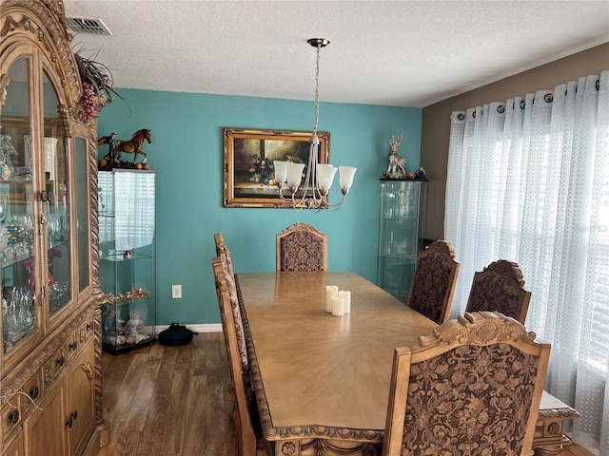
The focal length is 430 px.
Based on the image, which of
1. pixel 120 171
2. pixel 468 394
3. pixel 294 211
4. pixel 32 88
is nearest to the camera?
pixel 468 394

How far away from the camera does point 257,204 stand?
14.2 feet

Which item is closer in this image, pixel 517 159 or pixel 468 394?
pixel 468 394

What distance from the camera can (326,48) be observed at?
8.89 ft

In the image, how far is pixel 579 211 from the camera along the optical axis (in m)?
2.59

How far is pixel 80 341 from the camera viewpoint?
2.13 metres

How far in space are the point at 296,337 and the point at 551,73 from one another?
2.44 metres

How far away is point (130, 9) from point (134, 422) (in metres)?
2.38

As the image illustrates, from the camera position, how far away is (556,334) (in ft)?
9.02

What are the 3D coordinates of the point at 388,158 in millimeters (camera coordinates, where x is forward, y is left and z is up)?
(4559, -889, 738)

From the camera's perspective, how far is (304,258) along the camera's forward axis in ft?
12.4

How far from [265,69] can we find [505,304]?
2.31 meters

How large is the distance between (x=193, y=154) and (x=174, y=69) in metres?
1.02

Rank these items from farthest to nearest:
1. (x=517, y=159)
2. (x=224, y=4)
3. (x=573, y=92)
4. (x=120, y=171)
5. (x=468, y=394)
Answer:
(x=120, y=171) > (x=517, y=159) > (x=573, y=92) > (x=224, y=4) > (x=468, y=394)

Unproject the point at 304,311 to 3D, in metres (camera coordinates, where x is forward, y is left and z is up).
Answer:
(2.51, 0.00, -0.48)

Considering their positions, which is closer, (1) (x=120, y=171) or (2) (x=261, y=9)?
(2) (x=261, y=9)

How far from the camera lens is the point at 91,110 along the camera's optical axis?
7.43 ft

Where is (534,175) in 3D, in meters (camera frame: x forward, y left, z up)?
(2.96, -1.58, 0.36)

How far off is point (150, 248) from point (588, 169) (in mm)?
3473

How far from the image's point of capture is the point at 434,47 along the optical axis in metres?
2.66

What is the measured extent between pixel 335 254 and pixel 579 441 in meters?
2.60

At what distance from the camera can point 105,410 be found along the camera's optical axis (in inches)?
112

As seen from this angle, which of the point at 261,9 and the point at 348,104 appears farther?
the point at 348,104
